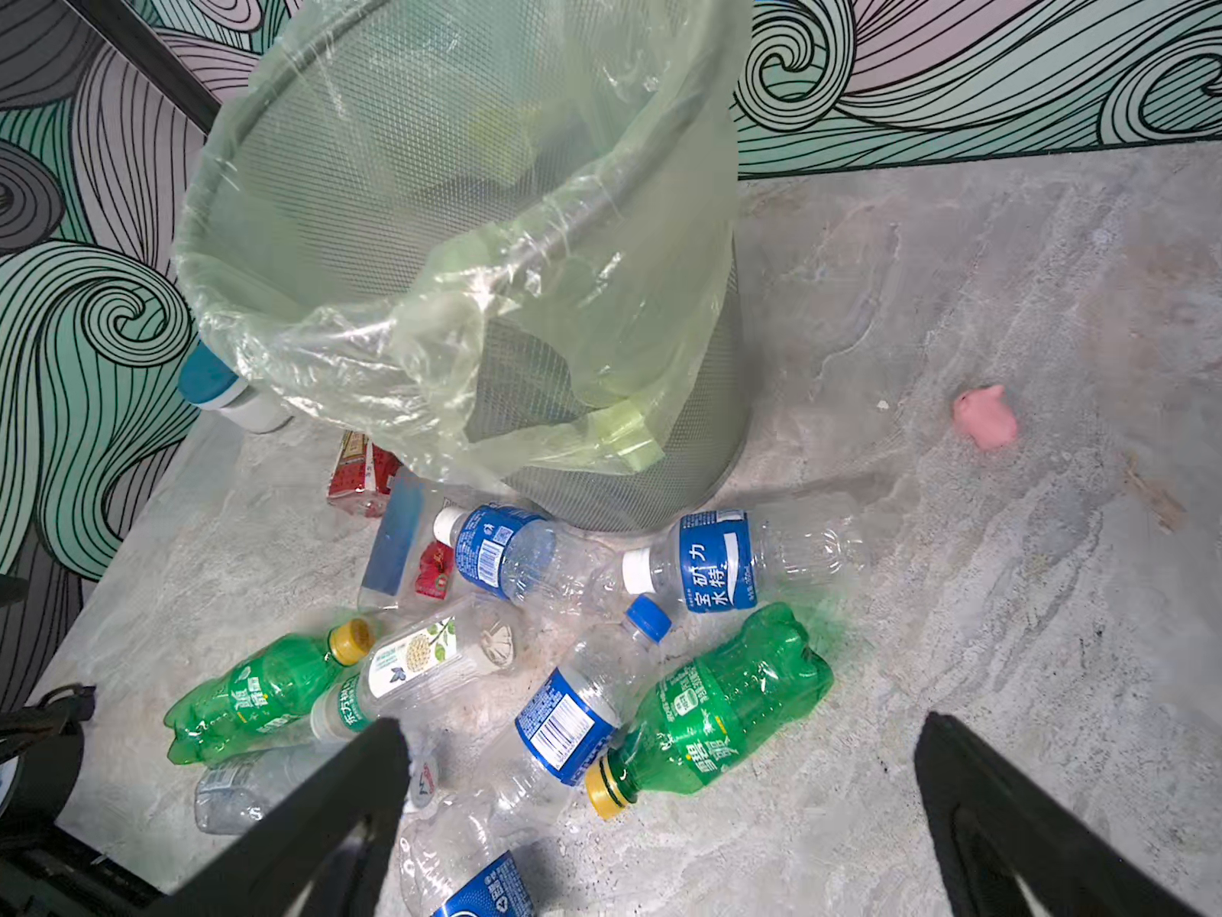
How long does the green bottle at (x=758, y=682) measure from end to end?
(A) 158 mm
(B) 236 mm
A
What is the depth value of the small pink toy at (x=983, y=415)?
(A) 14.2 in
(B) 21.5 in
A
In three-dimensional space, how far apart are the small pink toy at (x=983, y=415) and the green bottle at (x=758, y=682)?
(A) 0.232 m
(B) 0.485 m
A
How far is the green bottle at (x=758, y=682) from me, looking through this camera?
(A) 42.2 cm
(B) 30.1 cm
B
